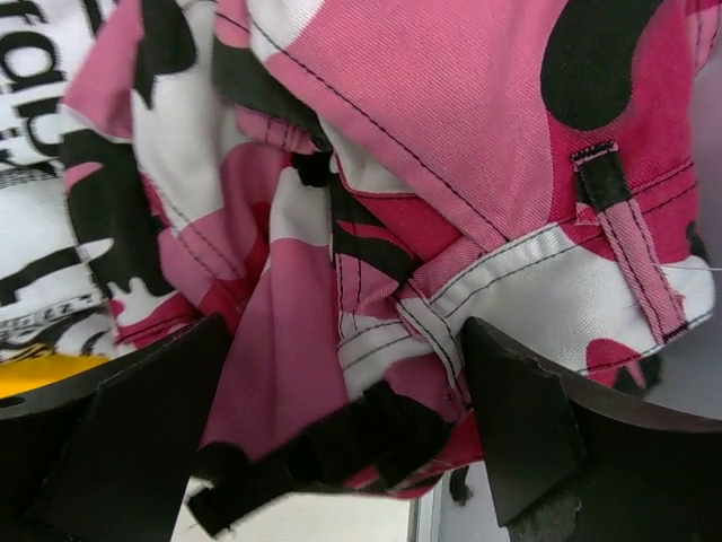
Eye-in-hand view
1. closest to cam between pixel 141,236 and pixel 538,427?
A. pixel 141,236 B. pixel 538,427
B.
2. If I drew a straight line from pixel 288,424 to pixel 544,413, how long would it be?
A. 332 mm B. 79 mm C. 162 mm
B.
3. Where along the depth axis is pixel 288,424, counting from the camera?
A. 66 mm B. 135 mm
B.
4. What depth does the camera see pixel 341,229 at?
A. 948 mm B. 136 mm C. 260 mm D. 496 mm
B.
5. From this vantage point, how far off is pixel 498,189?
A. 117 mm B. 76 mm
A.
